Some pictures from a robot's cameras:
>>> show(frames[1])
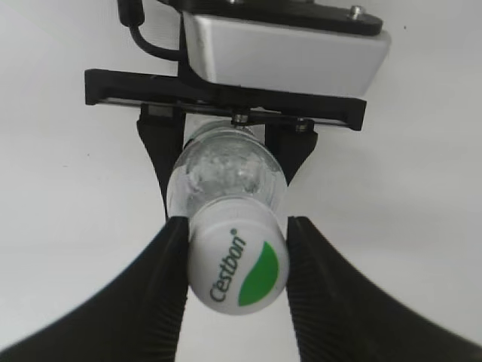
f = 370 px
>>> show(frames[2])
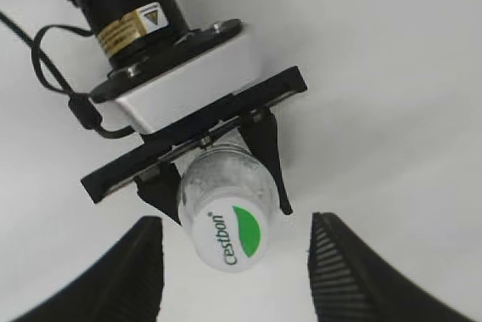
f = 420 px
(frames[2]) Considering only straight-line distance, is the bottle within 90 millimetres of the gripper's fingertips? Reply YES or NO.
YES

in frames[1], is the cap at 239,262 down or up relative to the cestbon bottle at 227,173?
down

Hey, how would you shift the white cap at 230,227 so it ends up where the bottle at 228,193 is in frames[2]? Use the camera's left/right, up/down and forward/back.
1 millimetre left, 12 millimetres up and 4 millimetres forward

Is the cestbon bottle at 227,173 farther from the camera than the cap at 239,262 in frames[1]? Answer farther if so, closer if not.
farther

